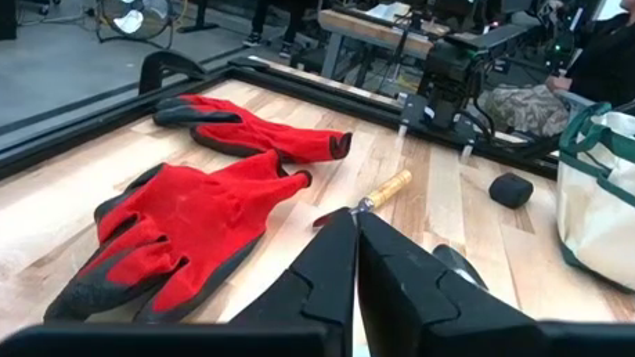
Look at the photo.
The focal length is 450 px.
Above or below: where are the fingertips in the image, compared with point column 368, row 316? Above.
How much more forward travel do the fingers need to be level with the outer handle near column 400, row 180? Roughly 15 in.
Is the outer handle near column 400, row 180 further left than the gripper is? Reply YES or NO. NO
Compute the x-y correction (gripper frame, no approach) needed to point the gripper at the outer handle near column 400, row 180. 3 in right, then 6 in down.
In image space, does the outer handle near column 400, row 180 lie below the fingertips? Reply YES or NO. NO.
